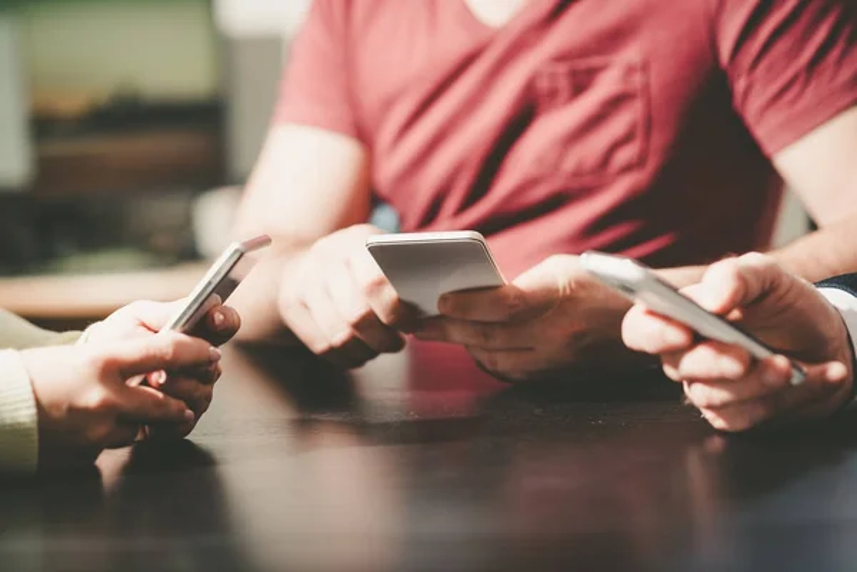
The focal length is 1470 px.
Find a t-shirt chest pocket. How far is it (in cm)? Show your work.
Pixel: (590, 117)
Edges: (549, 175), (630, 62)
Size in the image = √((630 - 549)² + (175 - 62)²) = 139 px
Actual size ≈ 13.2 cm
Distance = focal length · actual size / size in the image = 1470 · 13.2 / 139 = 139.6 cm
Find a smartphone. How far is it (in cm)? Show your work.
Pixel: (674, 303)
Edges: (583, 255), (803, 375)
Size in the image = √((803 - 583)² + (375 - 255)²) = 251 px
Actual size ≈ 13.3 cm
Distance = focal length · actual size / size in the image = 1470 · 13.3 / 251 = 77.9 cm
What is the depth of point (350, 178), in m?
1.55
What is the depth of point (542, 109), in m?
1.42
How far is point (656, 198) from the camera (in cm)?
139.3
